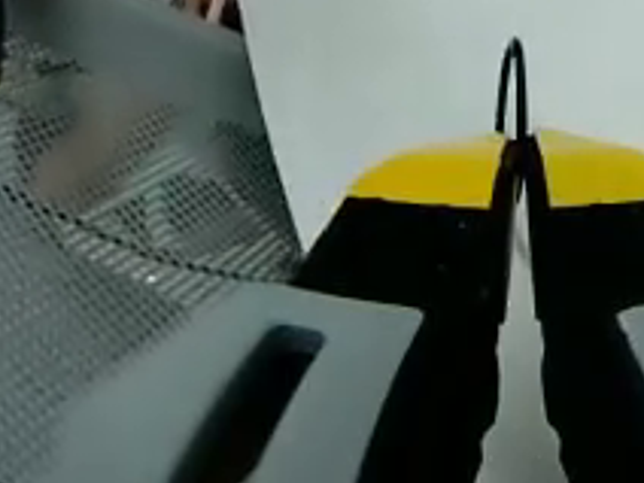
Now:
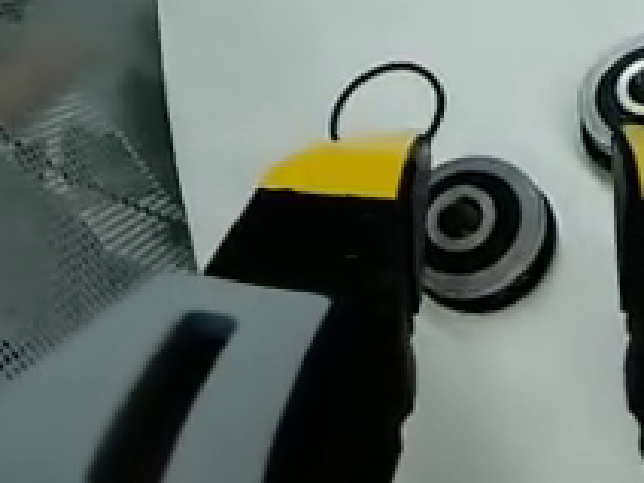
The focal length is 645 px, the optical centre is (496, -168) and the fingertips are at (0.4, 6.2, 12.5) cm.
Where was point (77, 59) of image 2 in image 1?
[155, 122]
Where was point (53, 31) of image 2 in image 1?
[123, 95]
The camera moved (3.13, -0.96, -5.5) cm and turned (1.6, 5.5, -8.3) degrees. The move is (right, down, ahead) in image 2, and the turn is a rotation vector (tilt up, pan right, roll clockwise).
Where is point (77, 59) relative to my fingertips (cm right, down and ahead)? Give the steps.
Same point in image 1: (155, 122)
Lens distortion: too large to triangulate
Depth: about 24.2 cm
Right of the camera: about -19.6 cm
Down from the camera: about 10.6 cm
Offset = (right, down, depth) - fingertips = (-19.6, 10.6, 24.2) - (0.4, 6.2, 12.5) = (-20.0, 4.4, 11.7) cm
Would closing now pinch that exact spot? no
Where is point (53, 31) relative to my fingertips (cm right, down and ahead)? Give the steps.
Same point in image 1: (123, 95)
Lens distortion: too large to triangulate
Depth: about 24.3 cm
Right of the camera: about -21.1 cm
Down from the camera: about 9.5 cm
Offset = (right, down, depth) - fingertips = (-21.1, 9.5, 24.3) - (0.4, 6.2, 12.5) = (-21.5, 3.3, 11.8) cm
Would closing now pinch that exact spot? no
